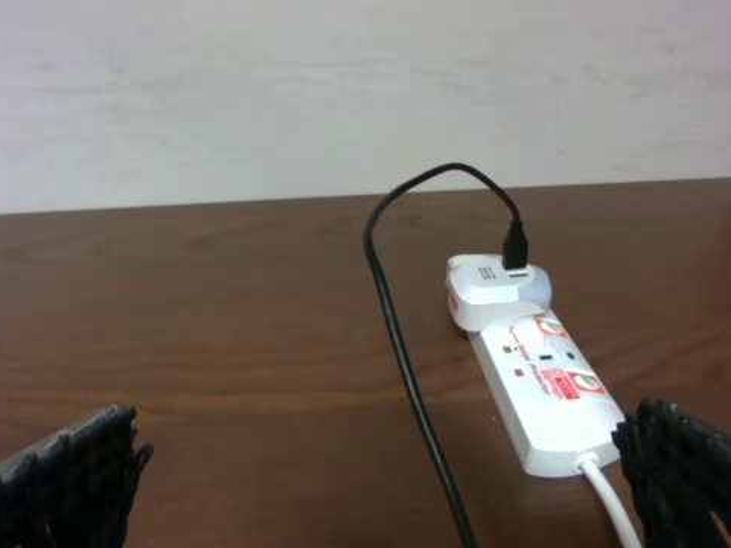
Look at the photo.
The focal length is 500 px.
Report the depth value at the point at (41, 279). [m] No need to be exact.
0.47 m
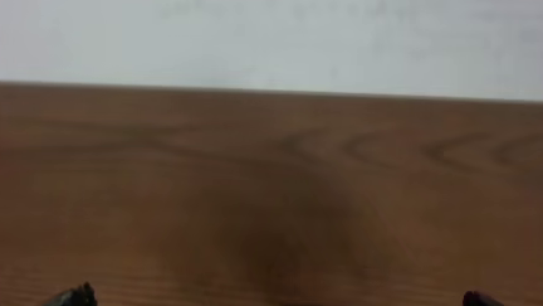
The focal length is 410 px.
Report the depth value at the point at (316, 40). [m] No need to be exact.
0.54 m
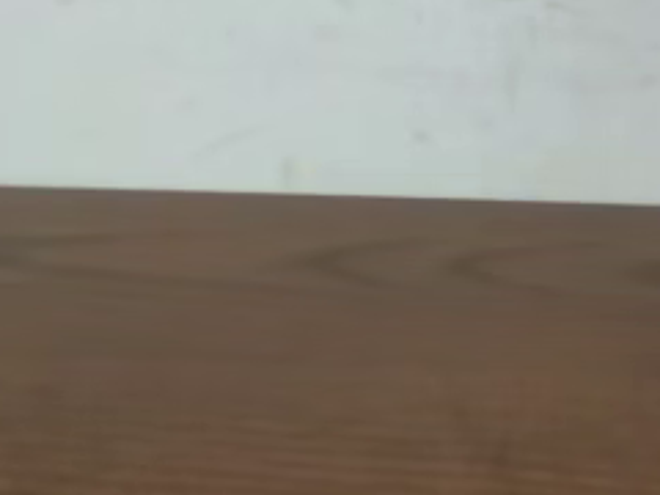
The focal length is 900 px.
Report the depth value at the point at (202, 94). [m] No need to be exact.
0.60 m
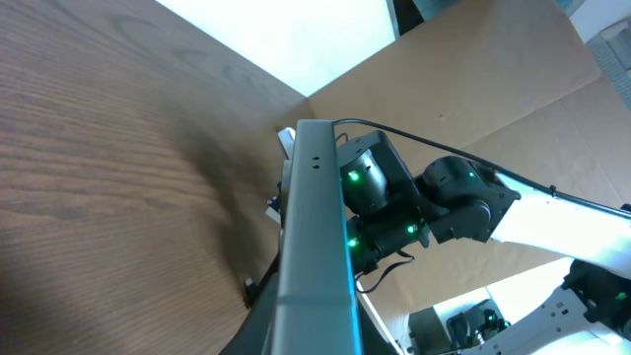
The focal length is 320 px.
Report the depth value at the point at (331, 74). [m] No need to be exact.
1.09 m
